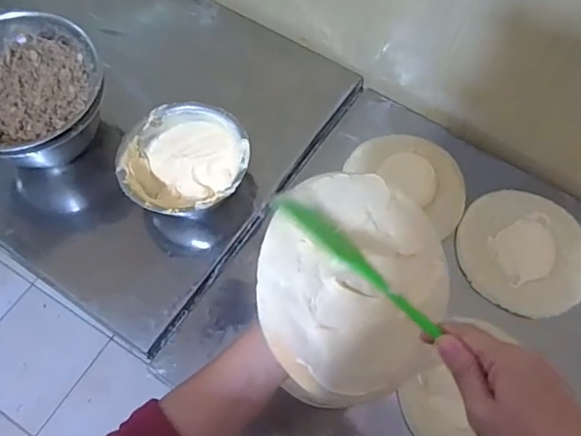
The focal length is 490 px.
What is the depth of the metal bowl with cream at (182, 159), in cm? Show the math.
Endpoints: (114, 160), (249, 160)
Real span ≈ 20.9 cm
Apparent span = 249 - 114 = 135 px
Depth = focal length * real span / apparent span = 490 * 20.9 / 135 = 75.9 cm
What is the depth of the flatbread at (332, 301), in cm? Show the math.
Endpoints: (344, 172), (344, 407)
Real span ≈ 19.9 cm
Apparent span = 407 - 172 = 235 px
Depth = focal length * real span / apparent span = 490 * 19.9 / 235 = 41.5 cm
